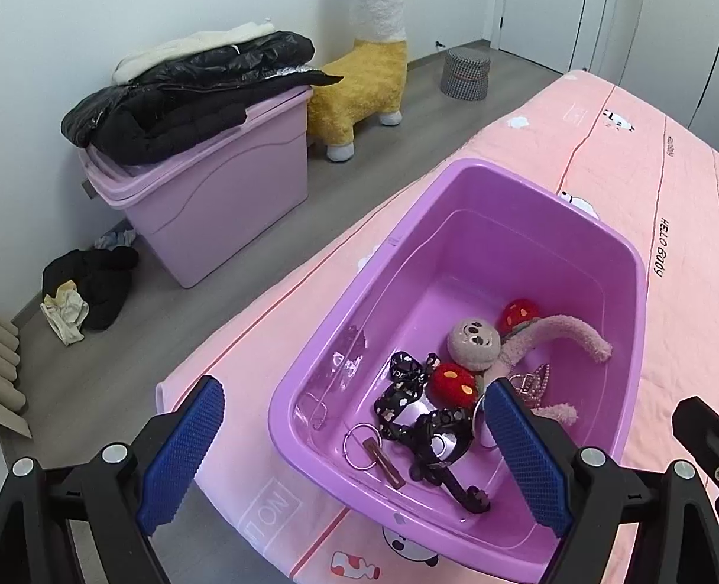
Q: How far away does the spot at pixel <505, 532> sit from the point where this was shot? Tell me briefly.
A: Maybe 264 mm.
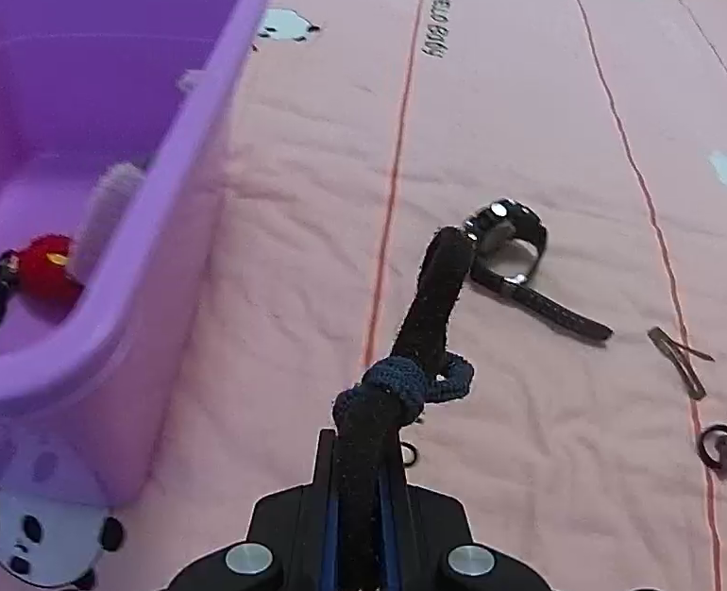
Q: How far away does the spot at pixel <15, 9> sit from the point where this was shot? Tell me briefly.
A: Maybe 360 mm.
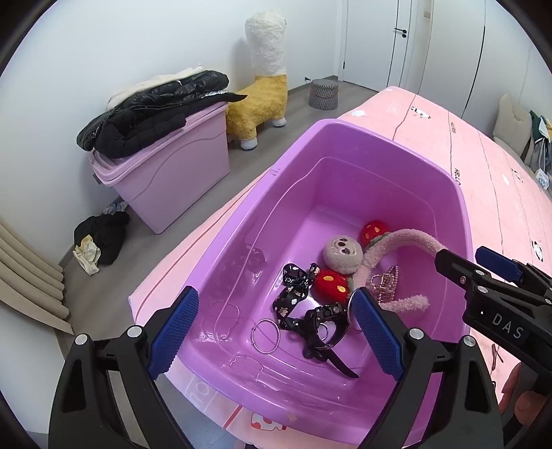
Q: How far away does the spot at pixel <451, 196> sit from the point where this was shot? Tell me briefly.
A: Maybe 235 mm.
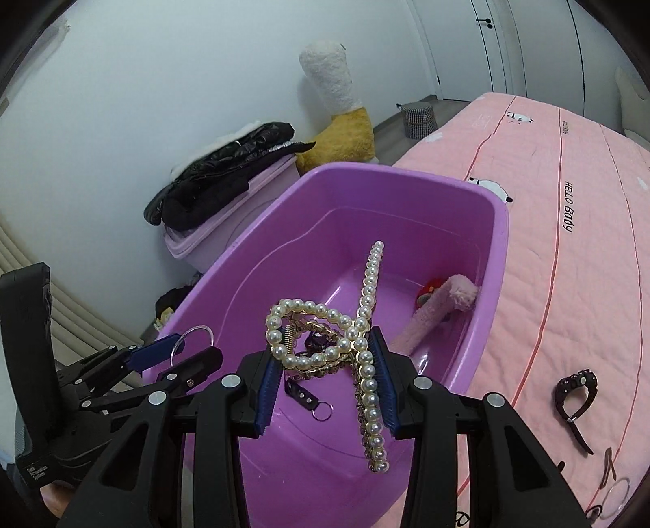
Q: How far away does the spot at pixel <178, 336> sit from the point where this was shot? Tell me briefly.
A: Maybe 184 mm.
